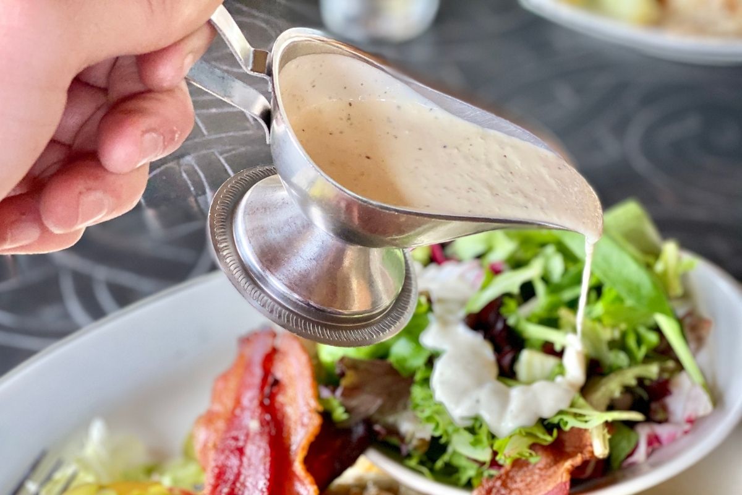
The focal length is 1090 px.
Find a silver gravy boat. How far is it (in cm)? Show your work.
Pixel: (318, 218)
Endpoints: (222, 7), (383, 339)
Apparent size = sqrt((383 - 222)^2 + (339 - 7)^2) = 369 px
Actual size: about 9.0 cm
Depth = focal length * actual size / apparent size = 1090 * 9.0 / 369 = 26.6 cm
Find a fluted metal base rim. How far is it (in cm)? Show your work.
Pixel: (275, 302)
Endpoints: (208, 218), (382, 340)
Apparent size = sqrt((382 - 208)^2 + (340 - 218)^2) = 213 px
Actual size: about 5.2 cm
Depth = focal length * actual size / apparent size = 1090 * 5.2 / 213 = 26.6 cm
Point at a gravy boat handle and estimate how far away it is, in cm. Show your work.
Pixel: (230, 82)
Endpoints: (212, 14), (267, 142)
Apparent size = sqrt((267 - 212)^2 + (142 - 14)^2) = 139 px
Actual size: about 3.2 cm
Depth = focal length * actual size / apparent size = 1090 * 3.2 / 139 = 25.1 cm
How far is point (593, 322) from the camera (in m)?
0.341
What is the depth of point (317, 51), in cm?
26.5
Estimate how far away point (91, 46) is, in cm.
22.6
